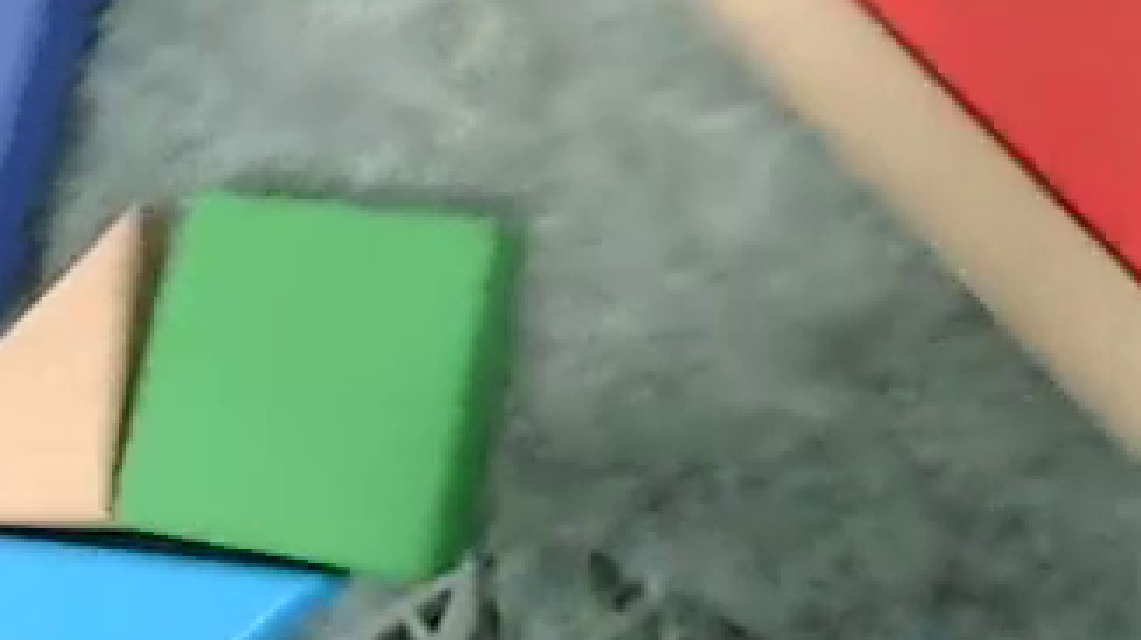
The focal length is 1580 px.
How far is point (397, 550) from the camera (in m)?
0.147
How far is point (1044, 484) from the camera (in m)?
0.144
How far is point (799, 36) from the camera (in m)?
0.157
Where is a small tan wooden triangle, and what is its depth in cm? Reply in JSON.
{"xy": [15, 442], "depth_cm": 16.2}
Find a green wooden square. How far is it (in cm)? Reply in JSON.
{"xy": [327, 351], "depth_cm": 15.3}
